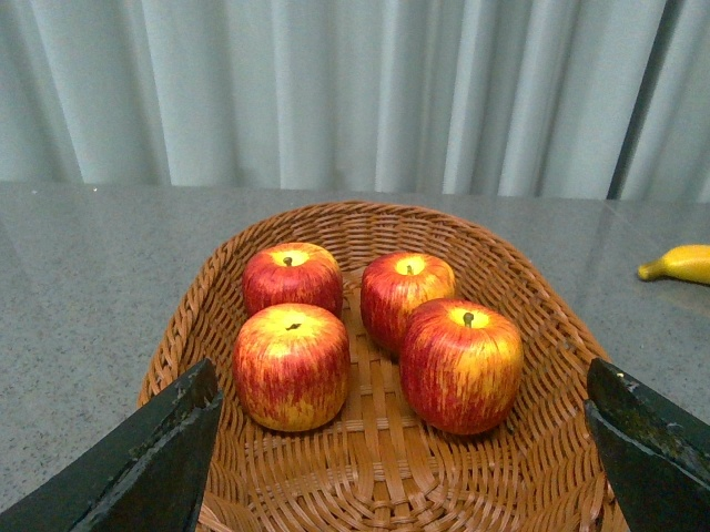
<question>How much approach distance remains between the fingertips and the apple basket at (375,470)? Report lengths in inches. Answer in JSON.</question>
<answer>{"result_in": 2.9}</answer>
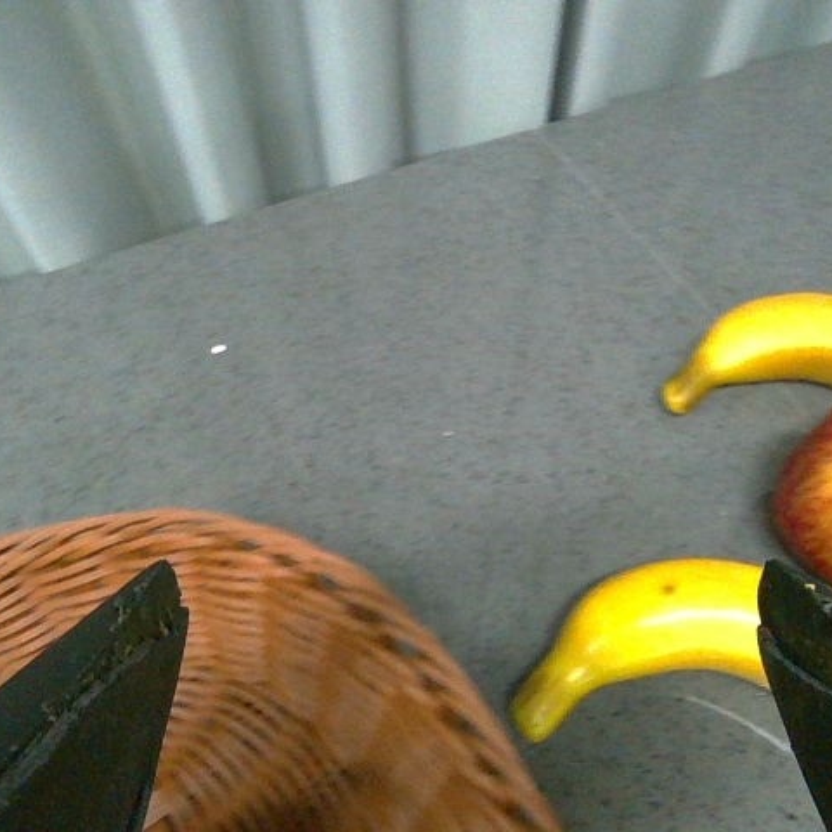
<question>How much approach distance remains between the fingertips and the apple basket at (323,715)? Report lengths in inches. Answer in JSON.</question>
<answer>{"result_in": 2.9}</answer>
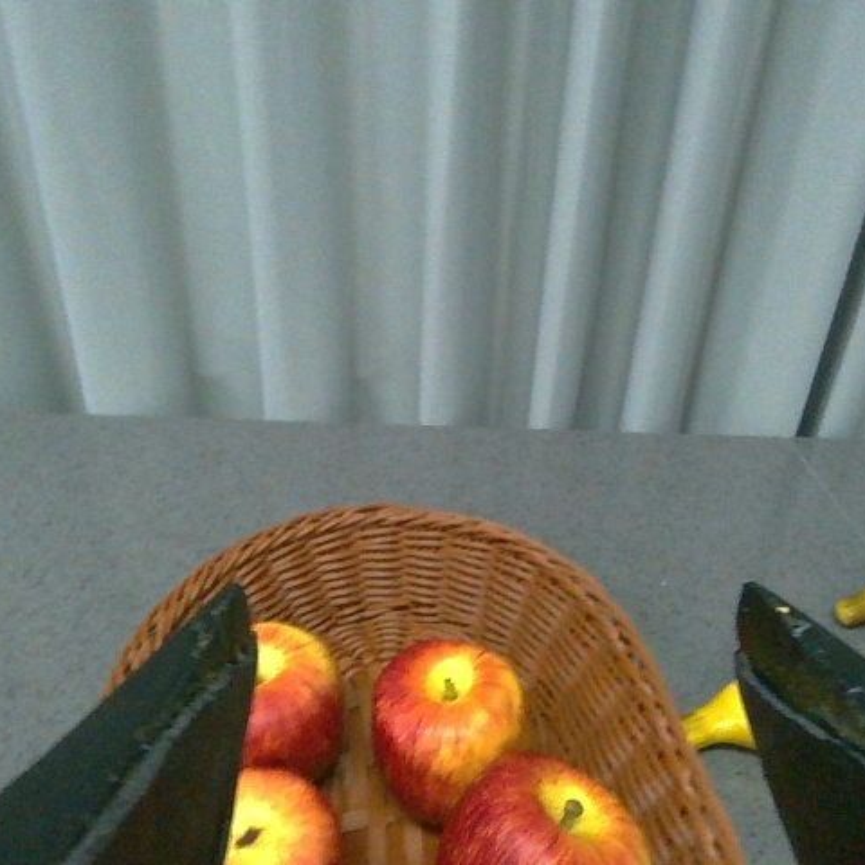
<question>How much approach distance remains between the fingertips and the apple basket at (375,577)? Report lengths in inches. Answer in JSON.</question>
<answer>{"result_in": 9.6}</answer>
